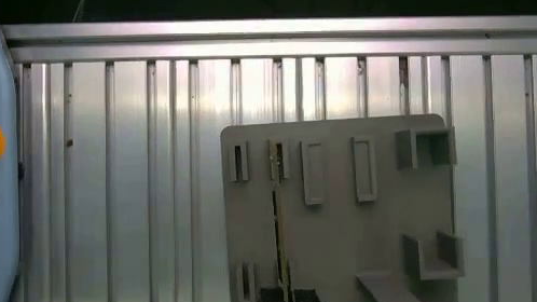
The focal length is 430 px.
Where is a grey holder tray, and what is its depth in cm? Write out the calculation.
Position in the image: (372, 242)
Endpoints: (228, 244), (452, 231)
Apparent size = √((452 - 228)² + (244 - 231)²) = 224 px
Actual size ≈ 20.6 cm
Depth = focal length · actual size / apparent size = 430 · 20.6 / 224 = 39.5 cm
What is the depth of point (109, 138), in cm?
40.5
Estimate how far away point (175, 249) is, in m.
0.40
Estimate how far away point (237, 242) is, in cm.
39.0
